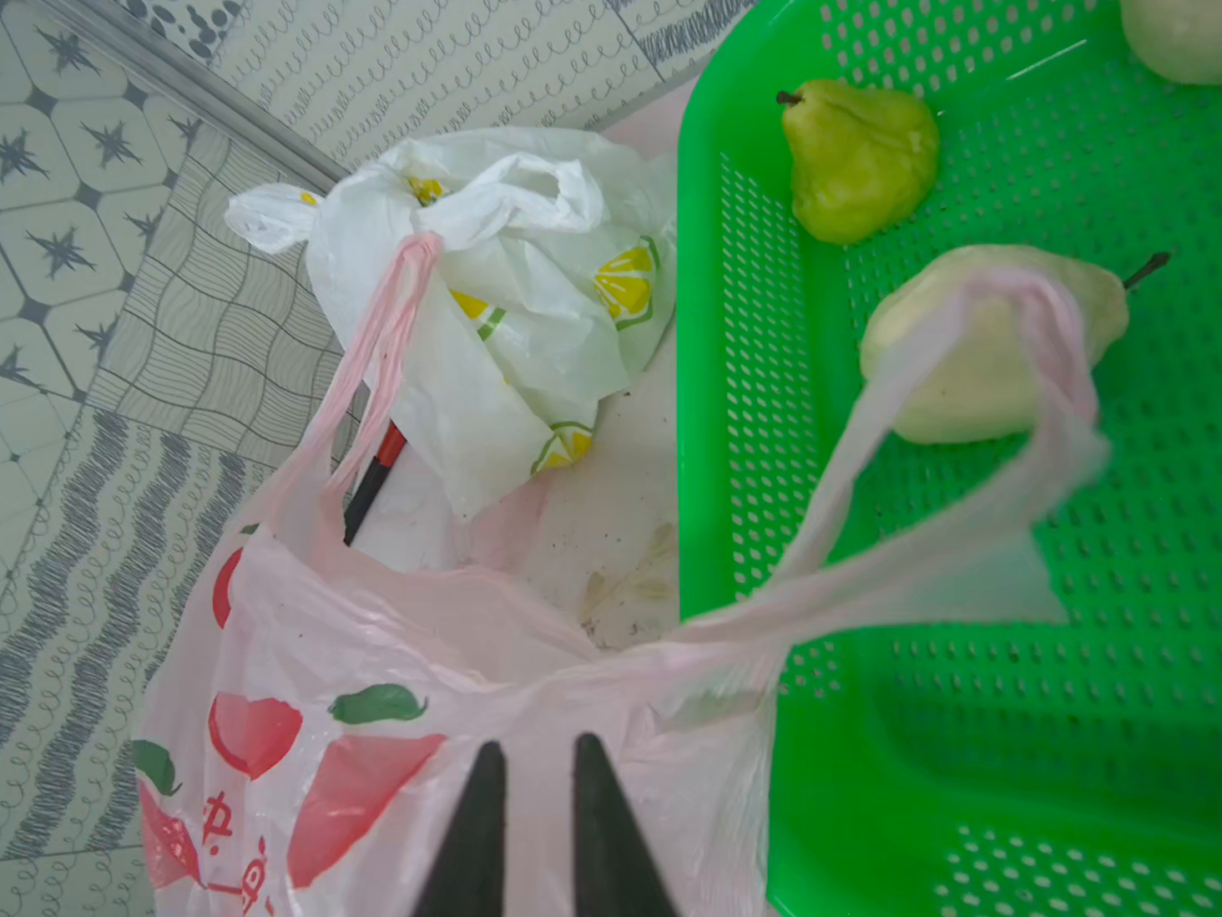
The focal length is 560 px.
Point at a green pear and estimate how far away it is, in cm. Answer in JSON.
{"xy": [865, 135], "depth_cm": 25.9}
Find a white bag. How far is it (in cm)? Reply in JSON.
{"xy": [547, 309], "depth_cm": 32.5}
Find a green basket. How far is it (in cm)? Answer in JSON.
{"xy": [1042, 792], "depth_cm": 20.1}
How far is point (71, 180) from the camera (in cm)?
52.0
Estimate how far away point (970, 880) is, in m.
0.168
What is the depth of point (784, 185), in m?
0.317
